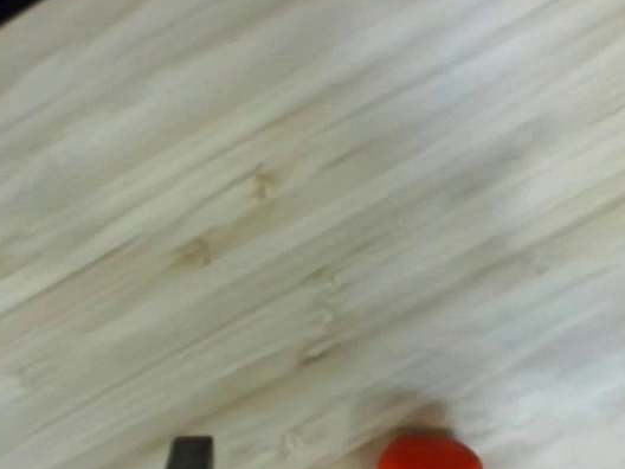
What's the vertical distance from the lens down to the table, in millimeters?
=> 203
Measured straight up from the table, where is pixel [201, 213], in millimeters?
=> 0
